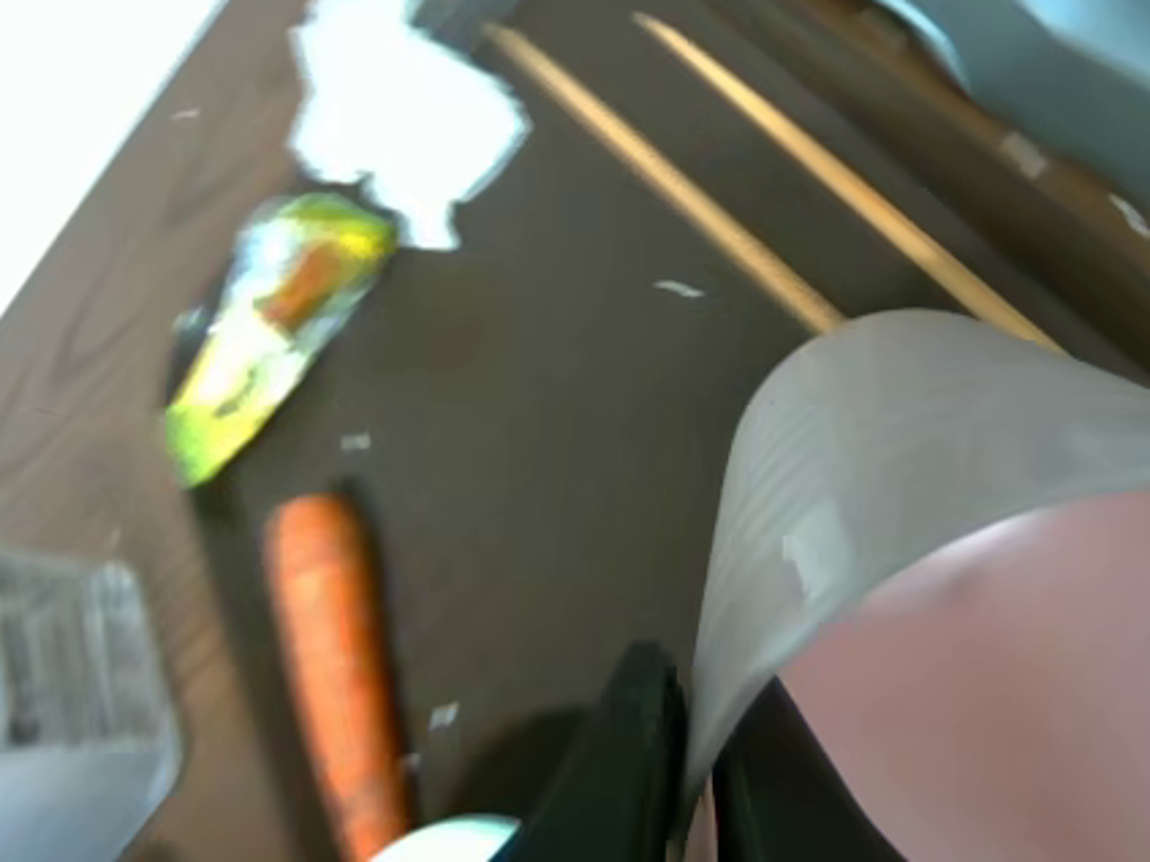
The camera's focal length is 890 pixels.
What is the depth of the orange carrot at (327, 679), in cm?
28.7
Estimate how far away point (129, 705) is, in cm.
33.6
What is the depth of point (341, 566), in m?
0.302
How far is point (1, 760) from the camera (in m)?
0.285
